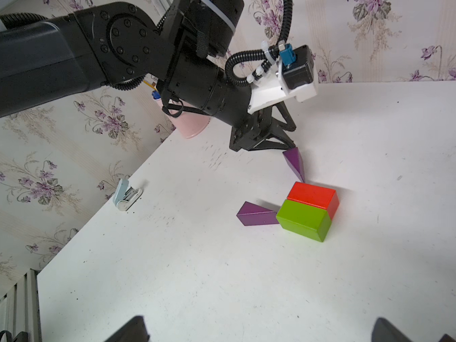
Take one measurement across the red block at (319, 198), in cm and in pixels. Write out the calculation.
Actual size ≈ 6.3 cm
Edges: (293, 186), (338, 207)
Apparent size = √((338 - 293)² + (207 - 186)²) = 50 px
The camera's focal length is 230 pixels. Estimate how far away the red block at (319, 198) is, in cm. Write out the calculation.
Distance = focal length · actual size / apparent size = 230 · 6.3 / 50 = 29.0 cm
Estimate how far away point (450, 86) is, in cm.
33.6
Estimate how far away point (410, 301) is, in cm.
21.5
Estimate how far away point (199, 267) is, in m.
0.350
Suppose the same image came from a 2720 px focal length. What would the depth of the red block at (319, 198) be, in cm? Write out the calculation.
Distance = focal length · actual size / apparent size = 2720 · 6.3 / 50 = 342.7 cm
